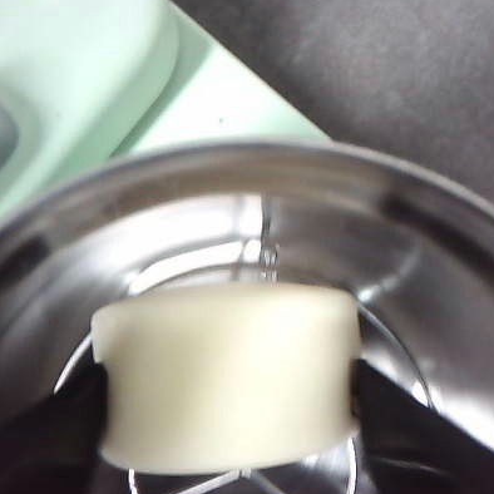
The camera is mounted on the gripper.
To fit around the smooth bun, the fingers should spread 3.2 cm.
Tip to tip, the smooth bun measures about 4.6 cm.
